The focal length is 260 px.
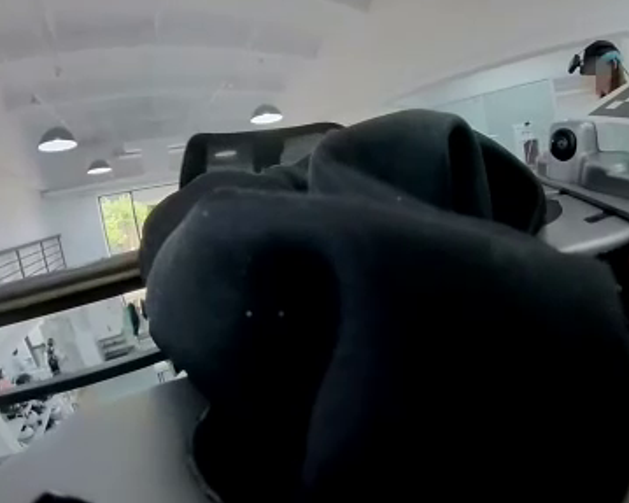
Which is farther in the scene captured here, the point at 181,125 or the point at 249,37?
the point at 181,125

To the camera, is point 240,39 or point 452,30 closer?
point 452,30

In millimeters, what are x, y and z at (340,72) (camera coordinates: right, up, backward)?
(391, 3081, -3914)

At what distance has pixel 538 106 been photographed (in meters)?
2.78

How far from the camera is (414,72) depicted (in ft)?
9.43

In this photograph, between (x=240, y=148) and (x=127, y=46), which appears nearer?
(x=240, y=148)

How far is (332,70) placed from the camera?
4.04 metres

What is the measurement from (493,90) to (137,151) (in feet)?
23.29

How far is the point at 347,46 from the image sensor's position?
3.51 metres

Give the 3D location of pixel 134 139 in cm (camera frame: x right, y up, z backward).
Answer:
(-386.9, 219.9, -479.3)

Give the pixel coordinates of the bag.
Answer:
(386,356)

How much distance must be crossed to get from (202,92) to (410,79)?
144.73 inches

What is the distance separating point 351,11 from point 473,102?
8.449 feet

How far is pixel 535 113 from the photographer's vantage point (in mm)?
2877

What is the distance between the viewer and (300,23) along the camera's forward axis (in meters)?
3.09

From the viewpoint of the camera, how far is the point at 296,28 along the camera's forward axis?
10.456 ft

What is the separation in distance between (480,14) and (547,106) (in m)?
2.01

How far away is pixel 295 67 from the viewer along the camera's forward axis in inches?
163.10
